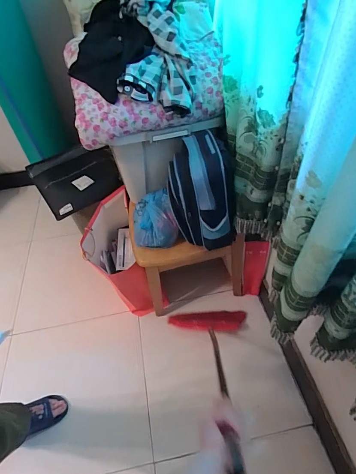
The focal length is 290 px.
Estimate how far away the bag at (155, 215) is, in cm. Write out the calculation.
Edges: (161, 189), (161, 248)
Real span ≈ 21.9 cm
Span in the image = 248 - 189 = 59 px
Distance = focal length * real span / span in the image = 290 * 21.9 / 59 = 107.6 cm
